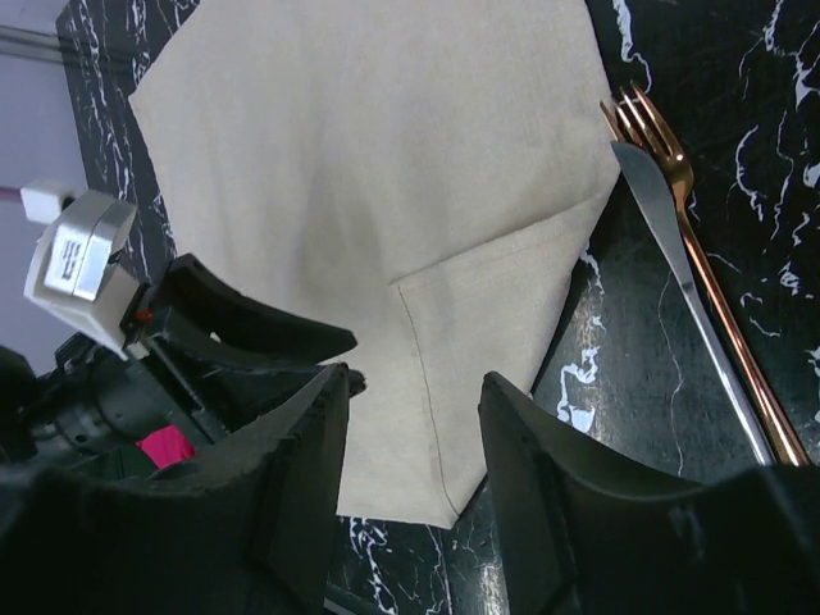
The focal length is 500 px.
what's the forward distance to the utensil at [775, 442] from the fingertips along the gripper's pointing direction
Approximately 19 mm.

Work out how far left or right the utensil at [775, 442] is from the claw.
Estimate: 167 mm right.

How big is the gap between the gripper tips and the knife at [645, 178]?
About 168 mm from the knife at [645, 178].

Which way is the bronze fork at [638, 118], left or right of the gripper jaws?
Right.

